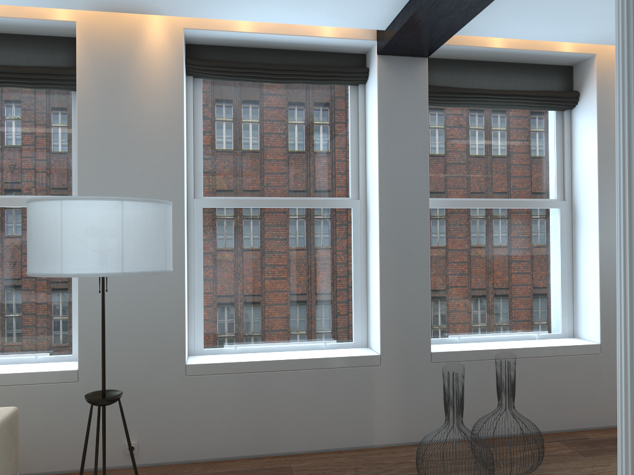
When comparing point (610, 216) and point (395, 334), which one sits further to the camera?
point (610, 216)

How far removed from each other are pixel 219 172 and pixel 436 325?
6.98 feet

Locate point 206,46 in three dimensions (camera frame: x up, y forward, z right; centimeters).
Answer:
(144, 411, -83)

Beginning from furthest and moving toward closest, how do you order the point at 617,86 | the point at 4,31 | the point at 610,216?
the point at 610,216 > the point at 4,31 > the point at 617,86

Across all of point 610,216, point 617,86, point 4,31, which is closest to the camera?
point 617,86

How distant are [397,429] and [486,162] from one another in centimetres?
228

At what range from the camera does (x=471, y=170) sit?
459 centimetres

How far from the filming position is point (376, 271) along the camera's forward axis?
162 inches

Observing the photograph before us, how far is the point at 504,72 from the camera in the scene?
456 centimetres

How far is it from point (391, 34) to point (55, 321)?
311 cm

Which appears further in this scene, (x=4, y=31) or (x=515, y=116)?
(x=515, y=116)

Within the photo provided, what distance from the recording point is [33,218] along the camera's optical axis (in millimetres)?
2570

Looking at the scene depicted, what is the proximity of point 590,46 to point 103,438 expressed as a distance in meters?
4.46

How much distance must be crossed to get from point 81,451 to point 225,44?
304cm

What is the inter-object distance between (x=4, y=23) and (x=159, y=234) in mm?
2165

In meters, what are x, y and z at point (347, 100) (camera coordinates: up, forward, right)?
(1.10, 4.40, 0.25)

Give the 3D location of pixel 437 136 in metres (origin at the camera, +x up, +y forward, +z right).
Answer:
(0.83, 4.54, 1.00)

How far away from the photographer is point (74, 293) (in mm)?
3953

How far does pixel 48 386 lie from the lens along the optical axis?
3.61 meters

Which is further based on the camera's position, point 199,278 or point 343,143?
point 343,143

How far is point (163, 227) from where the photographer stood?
2759mm

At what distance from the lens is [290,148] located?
4305 millimetres

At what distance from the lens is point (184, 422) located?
3.77 m
